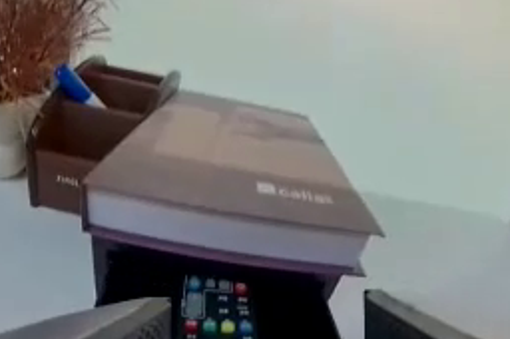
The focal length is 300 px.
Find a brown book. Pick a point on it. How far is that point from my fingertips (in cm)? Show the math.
Where the fingertips would meet: pixel (291, 293), depth ≈ 11.0 cm
Brown book: pixel (230, 180), depth ≈ 19.0 cm
Forward = object depth − fingertip depth = 19.0 − 11.0 = 8.0 cm
Right of the fingertips ≈ -3.4 cm
Down from the fingertips ≈ -3.7 cm
Total distance = √(forward² + right² + down²) = √(8.0² + (-3.4)² + (-3.7)²) = 9.4 cm
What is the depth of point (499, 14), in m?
0.710
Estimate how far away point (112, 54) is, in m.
0.678
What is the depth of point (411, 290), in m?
0.281
